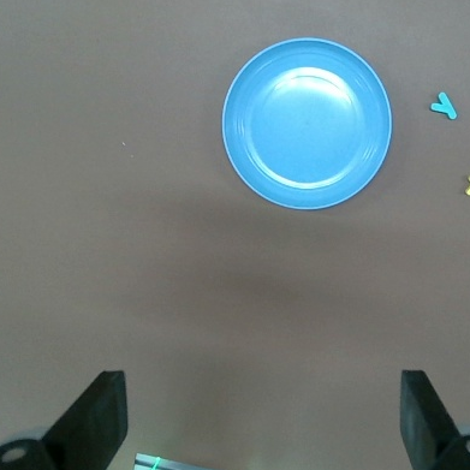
**Question:** With the gripper opened to 0.1 meters, will the blue plate seen at (308, 118) fit between the fingers?
**Answer:** No

